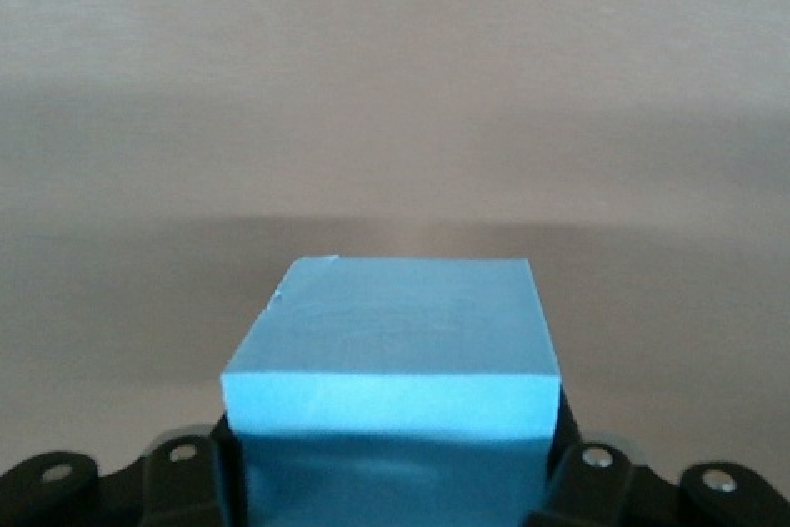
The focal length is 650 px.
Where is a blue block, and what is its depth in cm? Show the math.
Position in the image: (394, 386)
Edge pixels: (229, 412), (555, 412)
Size in pixels = 555 - 229 = 326 px
Physical size ≈ 5.9 cm
Distance from the camera = focal length × physical size / size in pixels = 650 × 5.9 / 326 = 11.8 cm
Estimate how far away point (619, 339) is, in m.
0.27
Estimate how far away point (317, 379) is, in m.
0.11
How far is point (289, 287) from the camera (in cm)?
14.7
